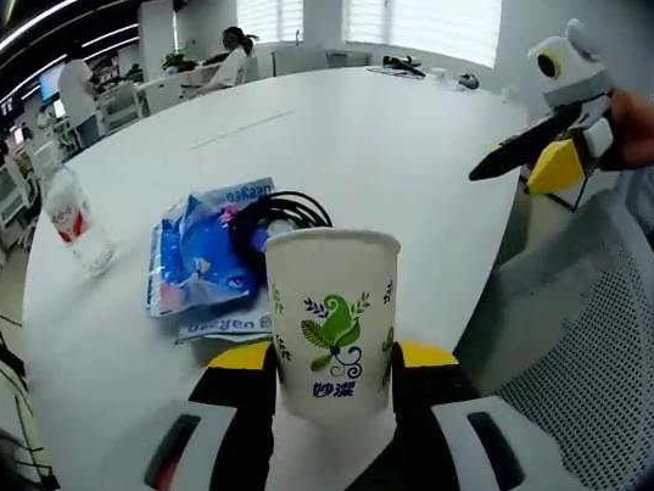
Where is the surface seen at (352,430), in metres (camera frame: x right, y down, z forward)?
(0.018, 0.136, 0.153)

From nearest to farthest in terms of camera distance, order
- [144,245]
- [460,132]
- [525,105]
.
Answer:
[144,245] → [460,132] → [525,105]

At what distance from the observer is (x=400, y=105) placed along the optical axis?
700 millimetres

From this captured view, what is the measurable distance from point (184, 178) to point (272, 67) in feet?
11.349

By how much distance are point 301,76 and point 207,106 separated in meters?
0.588

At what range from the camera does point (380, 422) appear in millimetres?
157

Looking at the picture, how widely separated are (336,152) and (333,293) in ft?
1.283

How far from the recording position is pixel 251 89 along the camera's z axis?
877 mm

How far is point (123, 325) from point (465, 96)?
1412mm

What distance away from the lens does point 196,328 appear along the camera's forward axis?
18.4cm

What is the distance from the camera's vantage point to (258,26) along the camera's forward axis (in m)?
2.971

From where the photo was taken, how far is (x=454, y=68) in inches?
69.41

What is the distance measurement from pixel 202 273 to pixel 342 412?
0.603 ft

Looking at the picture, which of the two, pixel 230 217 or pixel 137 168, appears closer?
pixel 230 217

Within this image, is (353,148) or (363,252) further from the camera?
(353,148)

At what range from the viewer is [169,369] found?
17.6 cm

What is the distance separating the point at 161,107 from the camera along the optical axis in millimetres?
2265

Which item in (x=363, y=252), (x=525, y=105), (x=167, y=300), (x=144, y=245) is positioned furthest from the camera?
(x=525, y=105)

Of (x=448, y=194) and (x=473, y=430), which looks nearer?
(x=473, y=430)

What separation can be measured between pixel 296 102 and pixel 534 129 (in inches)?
26.89

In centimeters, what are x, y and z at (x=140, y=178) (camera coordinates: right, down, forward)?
(-37.1, -12.6, 40.0)

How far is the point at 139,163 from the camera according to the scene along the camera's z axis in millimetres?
449

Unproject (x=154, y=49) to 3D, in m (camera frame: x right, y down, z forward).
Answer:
(-3.744, -4.056, 3.298)
